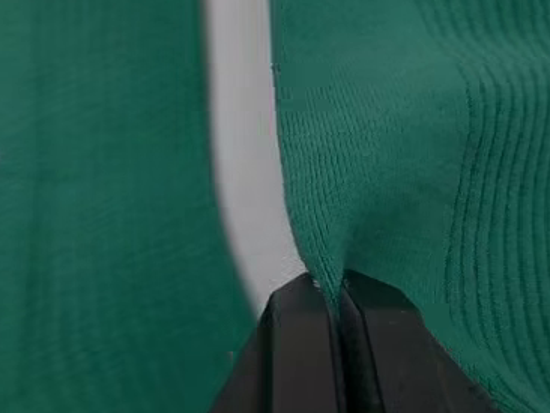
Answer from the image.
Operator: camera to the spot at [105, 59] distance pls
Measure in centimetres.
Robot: 15.7 cm
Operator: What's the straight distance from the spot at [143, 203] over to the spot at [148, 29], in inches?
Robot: 2.2 in
